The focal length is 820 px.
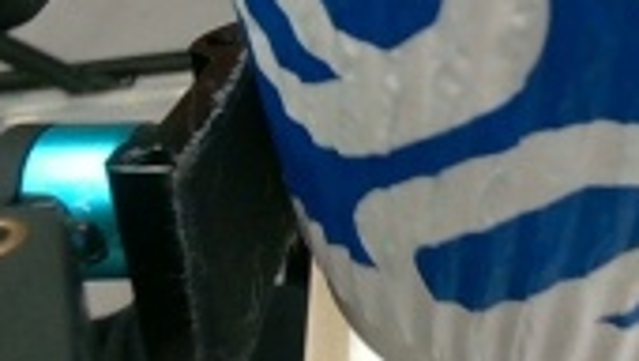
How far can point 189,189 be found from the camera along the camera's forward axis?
0.085 m

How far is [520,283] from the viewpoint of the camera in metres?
0.074

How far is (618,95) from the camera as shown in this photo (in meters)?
0.059

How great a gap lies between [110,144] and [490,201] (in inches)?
1.74

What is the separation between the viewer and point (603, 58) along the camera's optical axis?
57 mm

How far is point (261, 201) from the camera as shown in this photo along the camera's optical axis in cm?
9.9

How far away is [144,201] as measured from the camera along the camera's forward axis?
3.31 inches

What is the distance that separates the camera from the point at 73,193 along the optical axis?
0.091m

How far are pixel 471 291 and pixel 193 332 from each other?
0.097ft

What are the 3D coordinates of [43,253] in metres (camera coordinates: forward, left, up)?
(0.076, 0.023, -0.006)

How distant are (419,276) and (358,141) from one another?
0.016m

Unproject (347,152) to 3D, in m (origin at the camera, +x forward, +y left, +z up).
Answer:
(0.073, -0.003, 0.003)

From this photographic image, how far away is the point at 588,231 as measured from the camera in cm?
6.8

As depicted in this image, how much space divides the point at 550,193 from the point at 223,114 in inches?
1.53

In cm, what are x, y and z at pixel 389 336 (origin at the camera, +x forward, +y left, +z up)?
(8.9, -0.8, -1.7)

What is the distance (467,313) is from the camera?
79 millimetres
